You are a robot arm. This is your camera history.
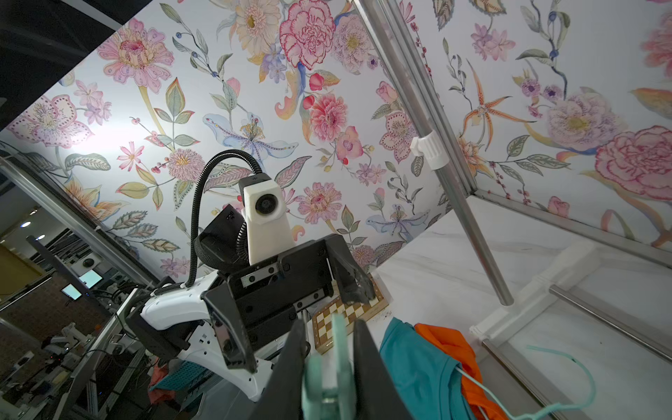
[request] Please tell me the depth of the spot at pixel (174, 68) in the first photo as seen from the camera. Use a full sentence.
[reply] The z-distance from the camera to the spot at pixel (174, 68) in the first photo is 62.8 cm.
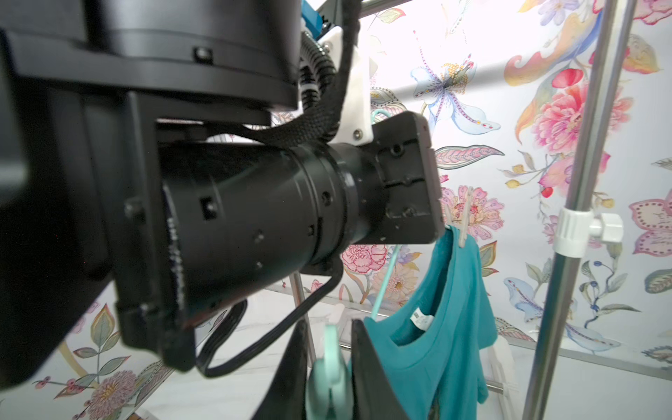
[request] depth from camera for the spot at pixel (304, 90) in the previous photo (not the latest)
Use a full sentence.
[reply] Looking through the camera, the spot at pixel (304, 90) in the previous photo (not the latest) is about 69.7 cm away.
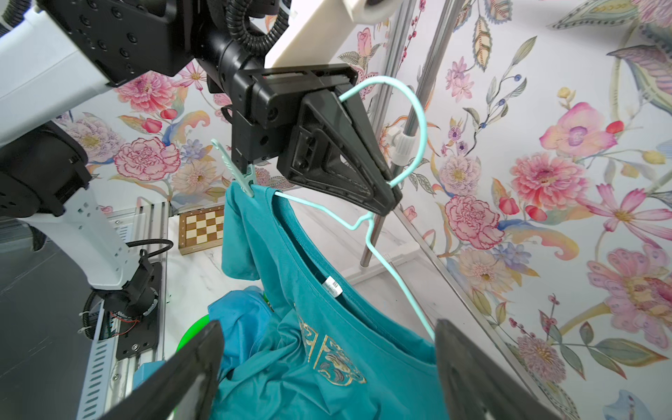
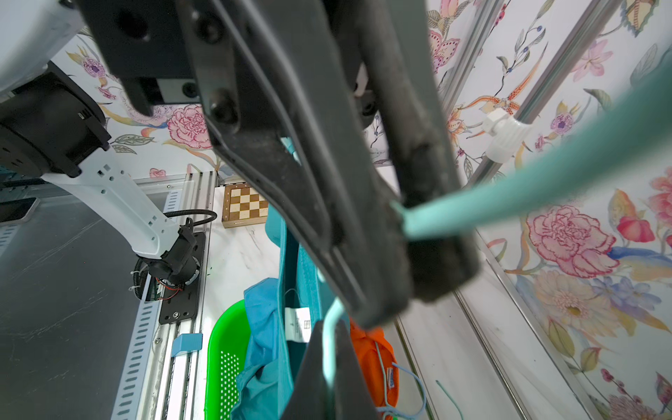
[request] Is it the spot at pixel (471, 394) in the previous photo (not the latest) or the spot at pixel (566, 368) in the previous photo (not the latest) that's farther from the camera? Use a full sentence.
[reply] Comparing how far the spot at pixel (471, 394) in the previous photo (not the latest) and the spot at pixel (566, 368) in the previous photo (not the latest) are from the camera, the farther is the spot at pixel (566, 368) in the previous photo (not the latest).
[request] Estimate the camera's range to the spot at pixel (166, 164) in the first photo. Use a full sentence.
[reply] The spot at pixel (166, 164) in the first photo is at a depth of 68.8 cm.
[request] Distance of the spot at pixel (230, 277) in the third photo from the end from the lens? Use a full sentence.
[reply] From where the picture was taken, the spot at pixel (230, 277) in the third photo from the end is about 6.9 cm away.
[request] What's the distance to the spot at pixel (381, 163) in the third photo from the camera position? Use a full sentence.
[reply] From the lens, the spot at pixel (381, 163) in the third photo is about 15.5 cm away.
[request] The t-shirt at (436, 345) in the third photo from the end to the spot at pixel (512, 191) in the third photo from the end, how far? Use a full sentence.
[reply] The straight-line distance between the t-shirt at (436, 345) in the third photo from the end and the spot at pixel (512, 191) in the third photo from the end is 45.1 cm.
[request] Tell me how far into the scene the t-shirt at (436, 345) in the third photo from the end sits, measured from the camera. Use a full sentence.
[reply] In camera coordinates, the t-shirt at (436, 345) in the third photo from the end has a depth of 22.0 cm.
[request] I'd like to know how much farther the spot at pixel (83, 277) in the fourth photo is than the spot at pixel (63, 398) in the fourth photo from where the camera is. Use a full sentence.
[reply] The distance from the camera to the spot at pixel (83, 277) in the fourth photo exceeds that to the spot at pixel (63, 398) in the fourth photo by 12.5 cm.
